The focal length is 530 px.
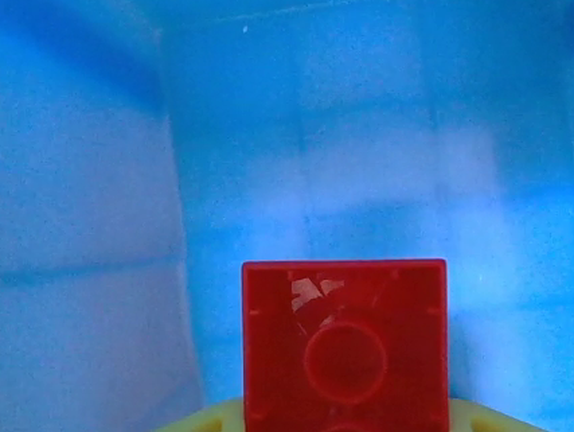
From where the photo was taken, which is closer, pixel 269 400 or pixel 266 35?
pixel 269 400

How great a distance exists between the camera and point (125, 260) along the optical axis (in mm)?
133

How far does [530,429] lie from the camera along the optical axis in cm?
7.3

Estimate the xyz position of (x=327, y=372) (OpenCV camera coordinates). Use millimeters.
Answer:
(6, 23, 76)

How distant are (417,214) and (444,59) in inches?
1.88

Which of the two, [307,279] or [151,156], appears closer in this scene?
[307,279]

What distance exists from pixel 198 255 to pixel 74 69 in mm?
67

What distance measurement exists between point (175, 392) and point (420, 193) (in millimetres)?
92

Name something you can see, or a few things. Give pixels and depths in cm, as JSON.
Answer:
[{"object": "blue bin", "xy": [45, 241], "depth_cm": 10.6}]

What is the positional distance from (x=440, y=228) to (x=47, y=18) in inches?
4.47

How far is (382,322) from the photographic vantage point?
7.6cm

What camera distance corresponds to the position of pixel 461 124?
0.156 m

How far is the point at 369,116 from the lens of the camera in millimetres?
161

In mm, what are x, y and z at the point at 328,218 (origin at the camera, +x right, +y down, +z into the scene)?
(13, 1, 162)

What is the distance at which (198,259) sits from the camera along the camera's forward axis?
0.168m

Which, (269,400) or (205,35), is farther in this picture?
(205,35)

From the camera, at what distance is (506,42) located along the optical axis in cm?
15.4

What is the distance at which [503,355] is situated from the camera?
0.505ft
